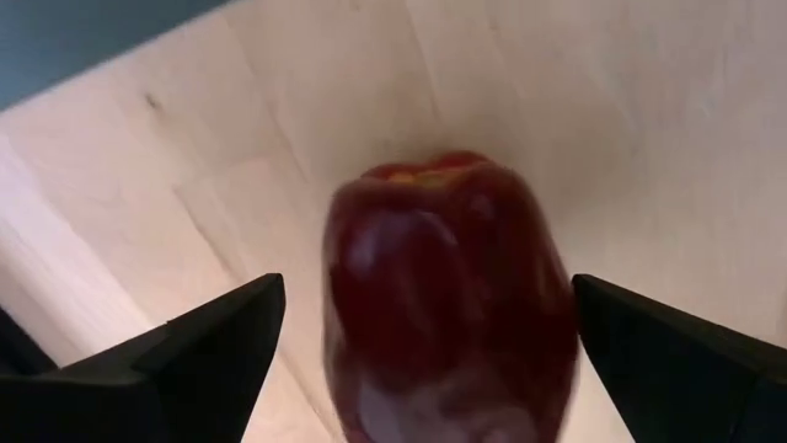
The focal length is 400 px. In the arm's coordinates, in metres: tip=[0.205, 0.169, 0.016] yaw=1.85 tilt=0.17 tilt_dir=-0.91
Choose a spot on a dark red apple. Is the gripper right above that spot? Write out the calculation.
Dark red apple: pixel (449, 302)
Going straight down, the gripper lands at: (433, 294)
Offset right in the image ~ 0.004 m
Offset up in the image ~ 0.011 m (as if seen from straight overhead; perspective puts the point's pixel below the landing spot)
Image right, in the arm's axes = (cos(yaw), sin(yaw)) = (cos(1.85), sin(1.85)) = (-0.276, 0.961)
Image up, in the arm's axes = (-sin(yaw), cos(yaw)) = (-0.961, -0.276)
Move = offset right * image right + offset up * image up = 0.004 * (-0.276, 0.961) + 0.011 * (-0.961, -0.276) = (-0.012, 0.001) m
New position = tip + move = (0.205, 0.169) + (-0.012, 0.001) = (0.193, 0.170) m
Length of the move = sqrt((-0.012)**2 + 0.001**2) = 0.012 m
Lined up (within 0.02 m)? 0.012 < 0.02, so yes
